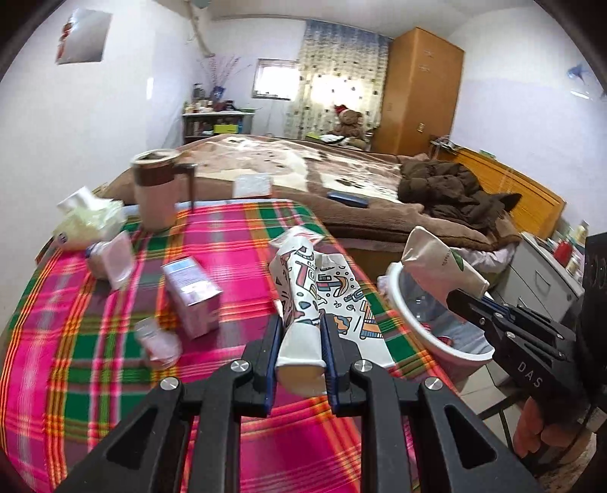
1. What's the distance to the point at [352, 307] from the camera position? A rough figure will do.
It's roughly 14 centimeters from the lens.
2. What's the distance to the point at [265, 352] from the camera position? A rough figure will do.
It's roughly 9 centimeters from the lens.
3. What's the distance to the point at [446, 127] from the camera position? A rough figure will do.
It's roughly 162 centimeters from the lens.
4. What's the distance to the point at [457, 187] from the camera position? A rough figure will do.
It's roughly 83 centimeters from the lens.
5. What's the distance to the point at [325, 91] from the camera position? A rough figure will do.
It's roughly 209 centimeters from the lens.
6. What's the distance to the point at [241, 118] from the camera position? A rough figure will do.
It's roughly 203 centimeters from the lens.
